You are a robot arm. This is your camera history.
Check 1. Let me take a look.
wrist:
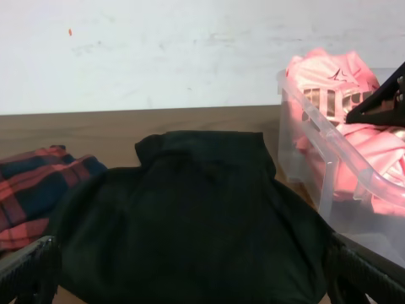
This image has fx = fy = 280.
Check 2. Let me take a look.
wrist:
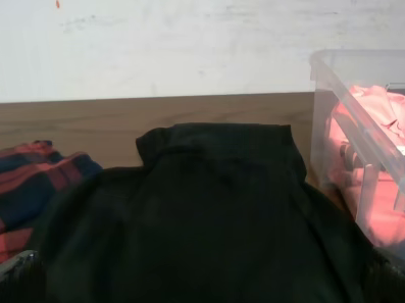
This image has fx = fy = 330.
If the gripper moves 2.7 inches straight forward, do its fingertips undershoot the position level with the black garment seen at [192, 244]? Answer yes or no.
yes

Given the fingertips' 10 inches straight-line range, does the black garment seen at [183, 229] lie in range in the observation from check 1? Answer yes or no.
yes

